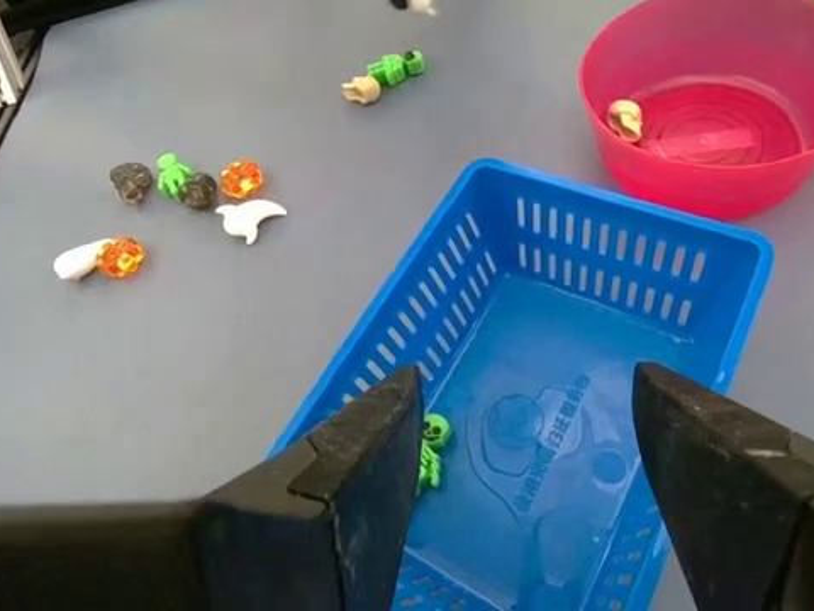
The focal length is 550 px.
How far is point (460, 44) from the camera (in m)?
0.354
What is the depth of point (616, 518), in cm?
19.1
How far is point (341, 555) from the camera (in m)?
0.062
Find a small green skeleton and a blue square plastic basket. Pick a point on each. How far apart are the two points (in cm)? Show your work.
Small green skeleton: pixel (436, 426), depth: about 21.1 cm
Blue square plastic basket: pixel (562, 282), depth: about 24.0 cm
Gap in the image plane: about 7.7 cm
Depth gap = 24.0 - 21.1 = 2.9 cm
Straight-line distance = sqrt(gap in the image plane^2 + depth gap^2) = sqrt(7.7^2 + 2.9^2) = 8.2 cm
